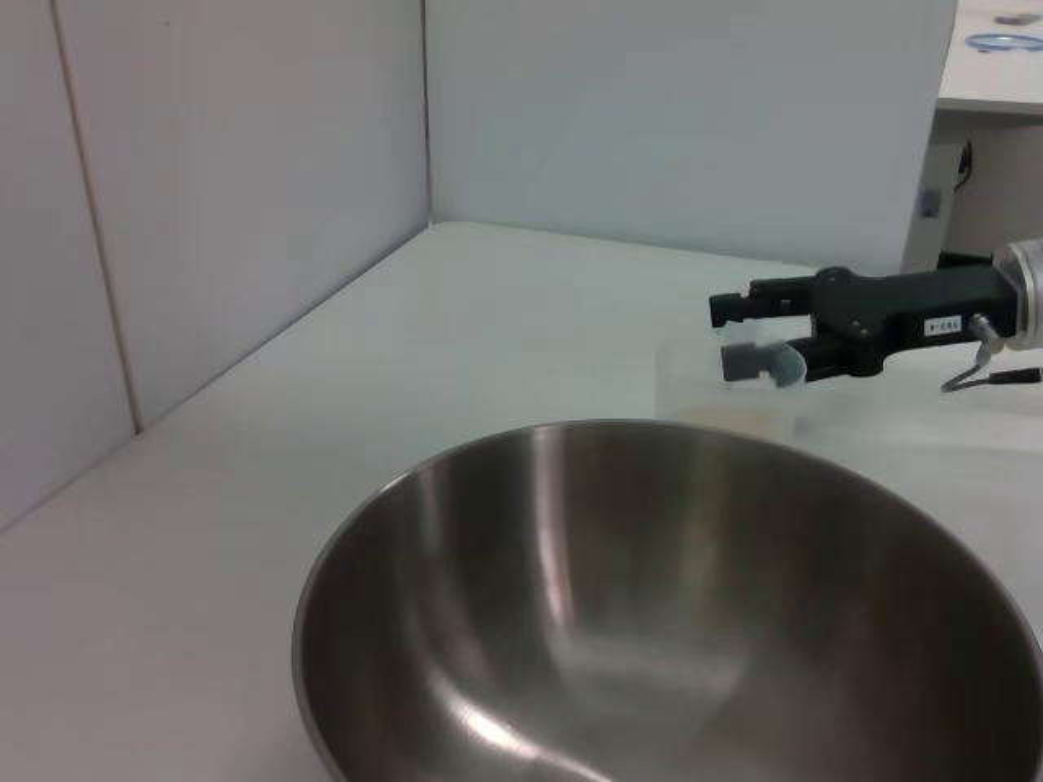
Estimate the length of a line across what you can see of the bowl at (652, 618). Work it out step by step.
Real size ≈ 21.5 cm
Opposite edges: (300, 601), (1011, 601)
Apparent size = 1011 − 300 = 711 px
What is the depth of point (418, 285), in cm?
75.7
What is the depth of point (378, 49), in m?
0.74
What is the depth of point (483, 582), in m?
0.39
